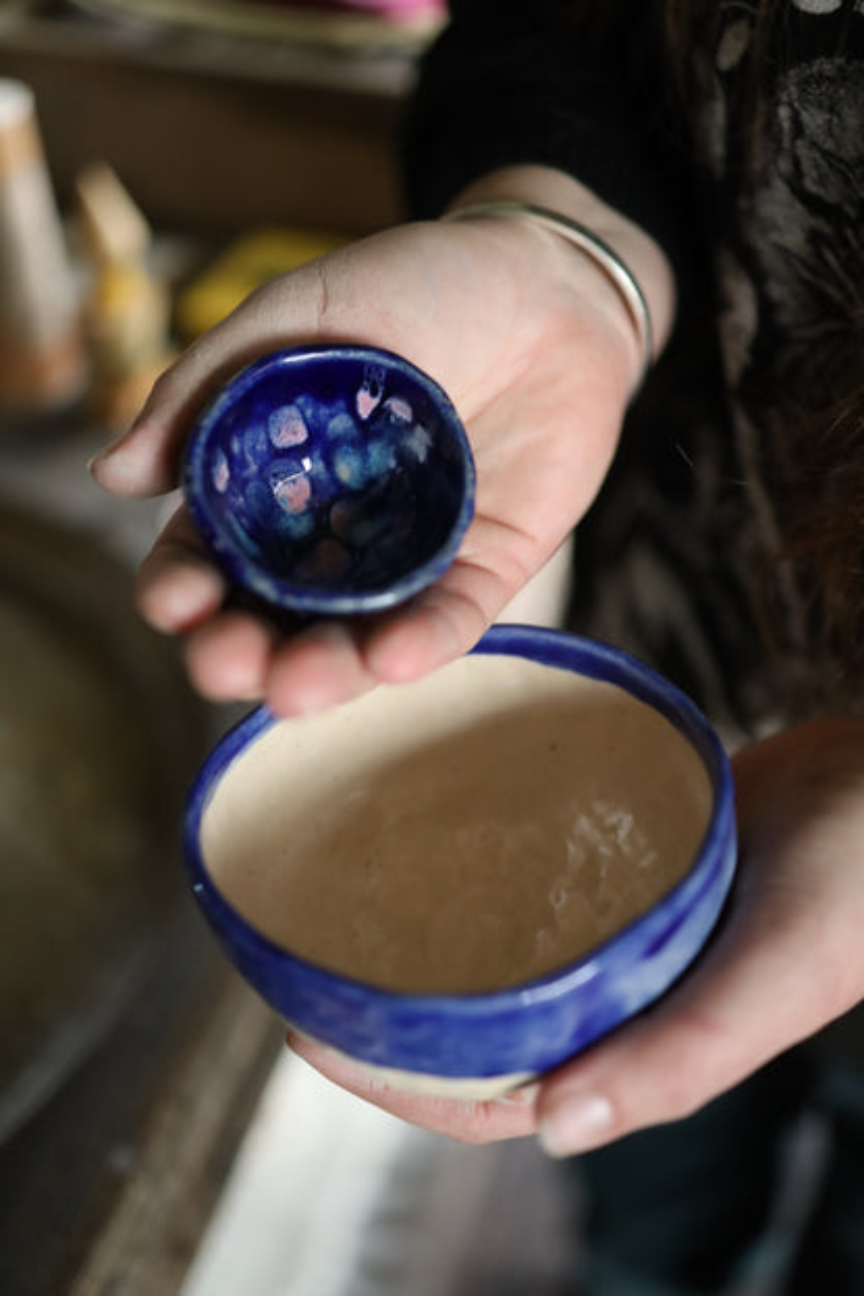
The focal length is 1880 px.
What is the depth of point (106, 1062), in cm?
54.2
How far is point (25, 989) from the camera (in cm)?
58.2
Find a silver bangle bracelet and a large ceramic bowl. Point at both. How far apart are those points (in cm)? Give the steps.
Silver bangle bracelet: pixel (590, 250), depth ≈ 49.9 cm
Large ceramic bowl: pixel (468, 858), depth ≈ 46.7 cm
Difference across the image ≈ 16.2 cm
Depth difference = 49.9 - 46.7 = 3.2 cm
Straight-line distance = √(difference across the image² + depth difference²) = √(16.2² + 3.2²) = 16.5 cm
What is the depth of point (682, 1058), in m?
0.388
